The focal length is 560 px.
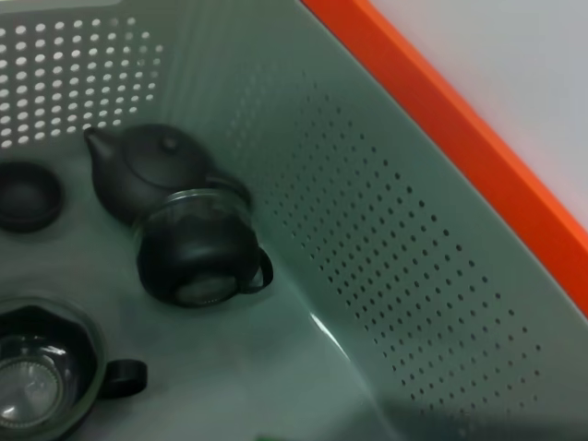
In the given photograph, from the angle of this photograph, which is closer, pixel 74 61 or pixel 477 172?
pixel 477 172

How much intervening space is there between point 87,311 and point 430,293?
0.674 feet

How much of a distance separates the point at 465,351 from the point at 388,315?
0.174 feet

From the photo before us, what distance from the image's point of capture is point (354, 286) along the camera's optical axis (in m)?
0.363

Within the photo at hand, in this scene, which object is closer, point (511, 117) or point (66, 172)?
point (511, 117)

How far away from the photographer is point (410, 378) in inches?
14.04

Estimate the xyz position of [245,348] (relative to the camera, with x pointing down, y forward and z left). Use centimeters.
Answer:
(8.4, 36.8, 3.2)

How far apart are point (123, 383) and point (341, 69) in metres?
0.208

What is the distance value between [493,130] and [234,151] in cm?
18.8

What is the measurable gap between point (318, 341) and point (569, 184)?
19.6 cm

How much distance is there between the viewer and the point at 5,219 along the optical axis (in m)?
0.341

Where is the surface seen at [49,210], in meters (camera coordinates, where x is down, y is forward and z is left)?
(-0.006, 0.354, 0.153)

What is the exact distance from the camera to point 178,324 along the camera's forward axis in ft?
1.182

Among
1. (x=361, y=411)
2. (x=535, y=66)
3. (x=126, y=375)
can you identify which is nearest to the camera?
(x=535, y=66)

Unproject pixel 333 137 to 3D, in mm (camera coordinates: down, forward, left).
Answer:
(-49, 327, -23)

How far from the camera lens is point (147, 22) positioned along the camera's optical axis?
1.090 ft

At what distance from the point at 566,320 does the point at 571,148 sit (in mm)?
81

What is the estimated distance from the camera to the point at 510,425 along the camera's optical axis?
311 mm

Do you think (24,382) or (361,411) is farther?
(361,411)

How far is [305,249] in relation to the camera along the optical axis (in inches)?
15.19

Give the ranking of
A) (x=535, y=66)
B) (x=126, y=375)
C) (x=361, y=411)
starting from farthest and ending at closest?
(x=361, y=411) → (x=126, y=375) → (x=535, y=66)

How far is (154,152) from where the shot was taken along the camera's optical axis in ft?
1.182

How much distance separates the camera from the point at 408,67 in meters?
0.280
